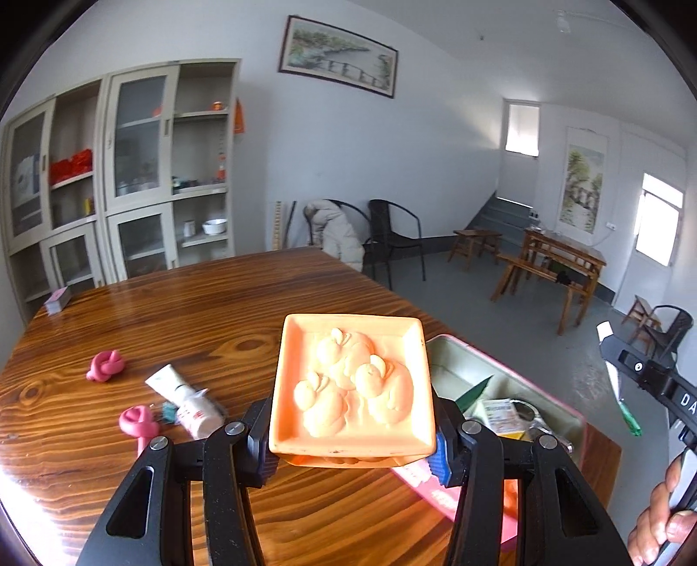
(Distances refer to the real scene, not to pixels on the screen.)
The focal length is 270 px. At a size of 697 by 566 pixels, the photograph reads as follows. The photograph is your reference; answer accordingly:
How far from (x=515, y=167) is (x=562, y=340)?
3.078 meters

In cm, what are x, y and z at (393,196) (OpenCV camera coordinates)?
(40.3, -107.3, 247.6)

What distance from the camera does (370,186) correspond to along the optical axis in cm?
225.6

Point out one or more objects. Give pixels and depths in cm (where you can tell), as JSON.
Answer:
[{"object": "framed landscape painting", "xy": [337, 56]}, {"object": "small box", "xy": [58, 300]}, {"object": "white tube", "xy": [167, 383], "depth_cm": 26.1}, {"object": "small white bottle", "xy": [198, 413], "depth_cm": 21.2}, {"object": "orange duck mould", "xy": [353, 387], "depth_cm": 8.5}, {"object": "yellow-white packet", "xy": [501, 411], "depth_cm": 23.3}]

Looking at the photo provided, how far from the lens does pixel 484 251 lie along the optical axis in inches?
148.72

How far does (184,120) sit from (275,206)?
928mm

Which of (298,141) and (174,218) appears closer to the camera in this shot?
(174,218)

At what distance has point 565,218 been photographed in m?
3.001

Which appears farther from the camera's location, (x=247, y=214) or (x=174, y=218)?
(x=247, y=214)

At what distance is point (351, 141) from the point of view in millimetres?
1945

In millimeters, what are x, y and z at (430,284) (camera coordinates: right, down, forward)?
(761, -201, 2543)

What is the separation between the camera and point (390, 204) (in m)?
2.462

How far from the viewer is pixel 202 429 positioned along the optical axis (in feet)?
0.671

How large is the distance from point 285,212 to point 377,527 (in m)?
2.020

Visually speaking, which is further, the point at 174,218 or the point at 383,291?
the point at 174,218

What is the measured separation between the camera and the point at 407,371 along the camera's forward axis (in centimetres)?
9.2

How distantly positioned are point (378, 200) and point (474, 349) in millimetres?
2254

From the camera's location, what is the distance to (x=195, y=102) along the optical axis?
1.062m
